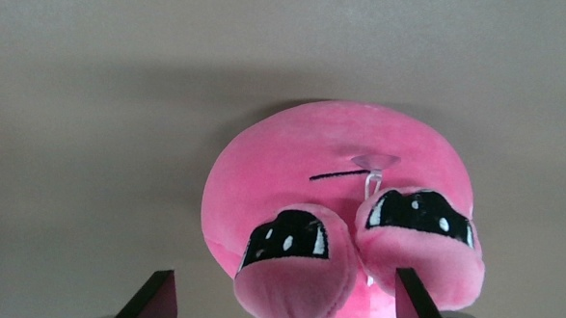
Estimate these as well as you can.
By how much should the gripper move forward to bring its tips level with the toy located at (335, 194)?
~1.7 in.

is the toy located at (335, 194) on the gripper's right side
Yes.

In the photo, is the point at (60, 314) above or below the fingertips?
Below.

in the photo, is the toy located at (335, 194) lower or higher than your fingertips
Higher.

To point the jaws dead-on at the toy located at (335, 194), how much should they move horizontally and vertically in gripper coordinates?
Right 1.0 in, then up 1.0 in.

